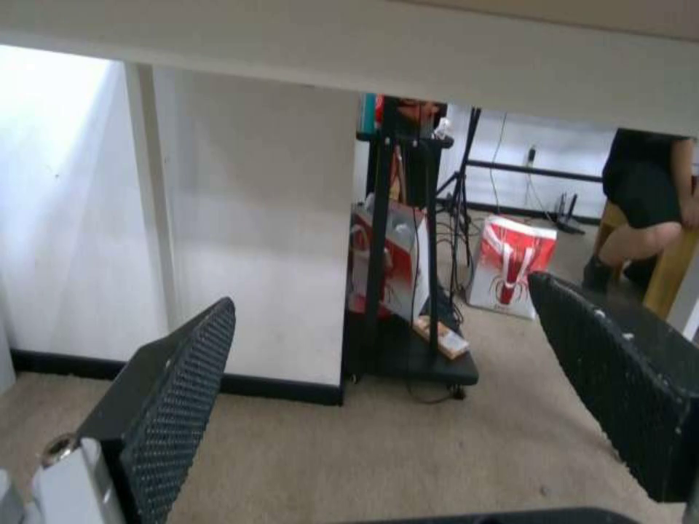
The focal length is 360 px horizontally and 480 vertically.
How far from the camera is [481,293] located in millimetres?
1555

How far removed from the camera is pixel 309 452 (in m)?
0.873

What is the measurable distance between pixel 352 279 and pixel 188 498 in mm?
638

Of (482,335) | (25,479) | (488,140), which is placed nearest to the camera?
(25,479)

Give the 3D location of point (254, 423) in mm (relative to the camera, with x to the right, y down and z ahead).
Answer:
(-251, 303, 924)

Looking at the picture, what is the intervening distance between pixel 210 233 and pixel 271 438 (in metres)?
0.412

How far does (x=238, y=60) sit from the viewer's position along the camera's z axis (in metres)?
0.241

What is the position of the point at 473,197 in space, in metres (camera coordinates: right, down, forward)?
(1.001, -0.431, 2.908)

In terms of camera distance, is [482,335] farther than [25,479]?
Yes

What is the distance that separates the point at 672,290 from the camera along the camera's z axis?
1.709m

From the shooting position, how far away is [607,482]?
0.897 meters

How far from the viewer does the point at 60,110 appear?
0.790m

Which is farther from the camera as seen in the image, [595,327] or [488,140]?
[488,140]

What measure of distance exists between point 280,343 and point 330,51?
0.793 metres

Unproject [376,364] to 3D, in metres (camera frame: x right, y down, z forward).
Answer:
(0.076, 0.214, 1.049)

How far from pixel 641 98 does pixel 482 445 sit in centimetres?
85.3

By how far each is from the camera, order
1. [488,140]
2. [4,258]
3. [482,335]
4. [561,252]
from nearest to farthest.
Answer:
[4,258] < [482,335] < [561,252] < [488,140]

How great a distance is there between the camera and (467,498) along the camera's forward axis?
0.823m

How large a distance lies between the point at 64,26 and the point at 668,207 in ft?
6.461

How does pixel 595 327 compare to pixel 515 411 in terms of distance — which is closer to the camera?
pixel 595 327

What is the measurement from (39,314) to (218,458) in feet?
1.923

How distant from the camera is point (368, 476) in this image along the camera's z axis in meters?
0.839

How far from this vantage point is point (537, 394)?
115.1 centimetres
